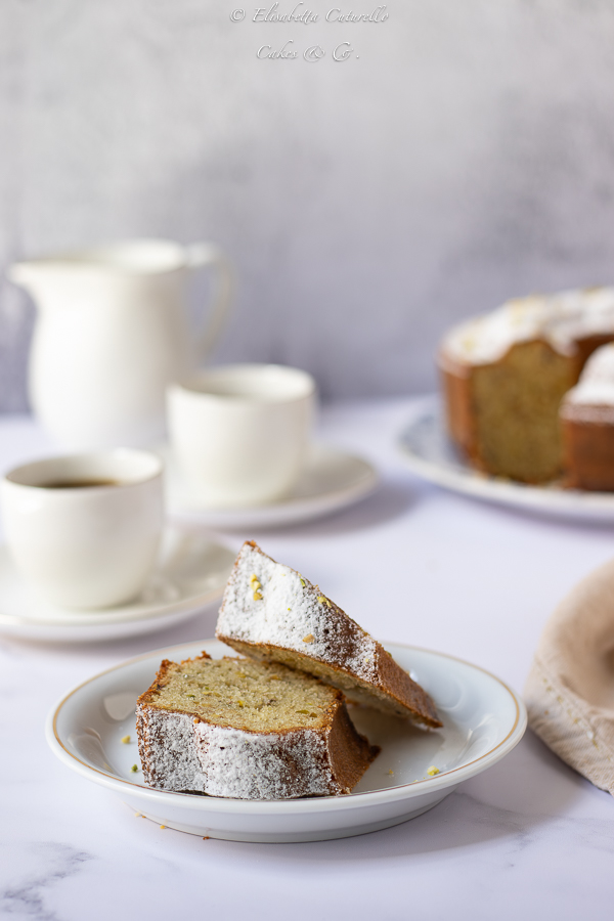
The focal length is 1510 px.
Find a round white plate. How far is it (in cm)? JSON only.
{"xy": [300, 820], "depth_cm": 47.2}
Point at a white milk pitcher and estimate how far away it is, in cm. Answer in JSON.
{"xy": [115, 336], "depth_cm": 84.5}
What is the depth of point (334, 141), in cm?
95.9
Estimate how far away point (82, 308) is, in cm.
84.7
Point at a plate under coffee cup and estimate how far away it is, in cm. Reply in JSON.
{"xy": [302, 501], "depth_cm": 75.6}
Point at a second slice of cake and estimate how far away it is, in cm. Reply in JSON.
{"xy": [312, 638], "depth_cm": 50.5}
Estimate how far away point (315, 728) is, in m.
0.48
